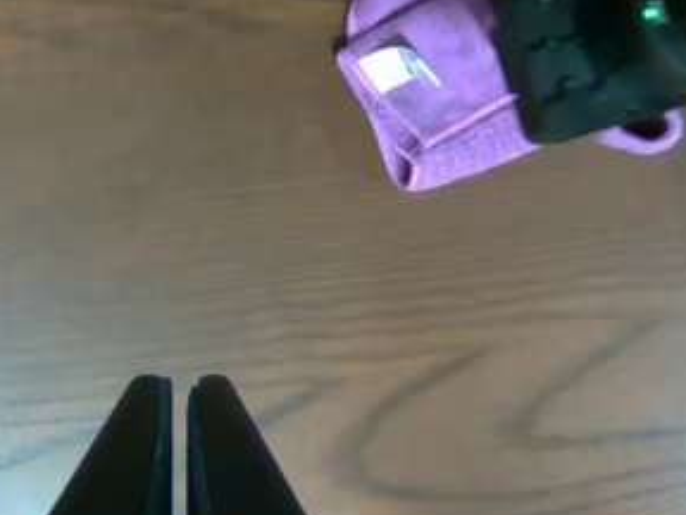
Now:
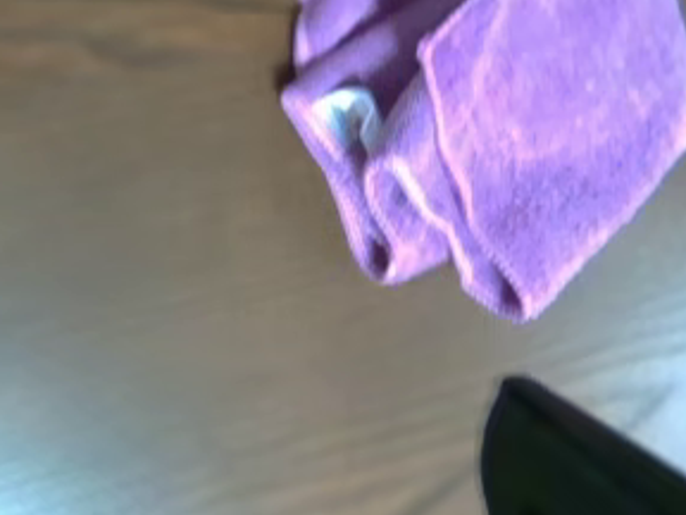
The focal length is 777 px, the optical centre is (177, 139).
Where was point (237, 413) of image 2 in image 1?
[297, 276]
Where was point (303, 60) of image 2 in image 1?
[352, 33]
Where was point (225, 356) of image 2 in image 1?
[290, 234]
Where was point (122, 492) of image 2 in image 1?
[214, 319]
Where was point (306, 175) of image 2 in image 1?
[352, 114]
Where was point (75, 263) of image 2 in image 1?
[189, 156]
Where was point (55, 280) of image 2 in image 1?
[176, 166]
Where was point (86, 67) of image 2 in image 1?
[203, 29]
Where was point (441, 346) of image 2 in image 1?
[456, 251]
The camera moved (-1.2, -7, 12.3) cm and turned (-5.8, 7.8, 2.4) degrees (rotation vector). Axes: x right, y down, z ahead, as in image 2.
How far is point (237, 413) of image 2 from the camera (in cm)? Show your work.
Same point in image 1: (297, 276)
Lens distortion: small
With the camera's turn undone = (297, 276) rotated by (5.8, -7.8, -2.4) degrees = (193, 192)
Disparity in y = 192 - 413 = -221 px
Pixels from centre = 192 - 139 = 53 px
Depth = (focal length * move down - pixels from centre * move ahead) / disparity = (777 * (-7) - 53 * 12.3) / (-221) = (-5439 - 651.9) / (-221) = -6090.9 / (-221) = 27.6 cm
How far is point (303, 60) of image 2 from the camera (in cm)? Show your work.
Same point in image 1: (352, 33)
Lens distortion: small
With the camera's turn undone = (352, 33) rotated by (5.8, -7.8, -2.4) degrees = (240, -51)
Disparity in y = -51 - 60 = -111 px
Pixels from centre = -51 - 139 = -190 px
Depth = (focal length * move down - pixels from centre * move ahead) / disparity = (777 * (-7) - (-190) * 12.3) / (-111) = (-5439 - (-2337)) / (-111) = -3102 / (-111) = 27.9 cm
